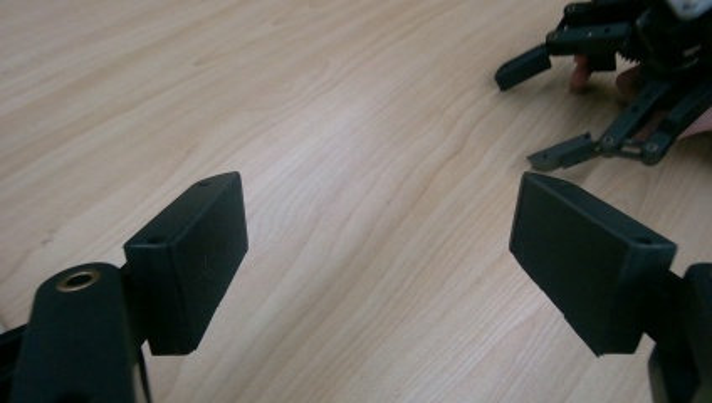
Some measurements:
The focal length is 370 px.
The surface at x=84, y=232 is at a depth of 21.7 cm.
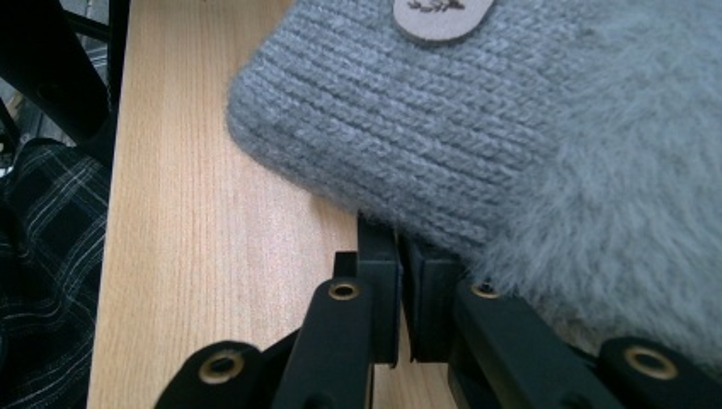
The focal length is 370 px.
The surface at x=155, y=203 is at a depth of 14.4 cm.
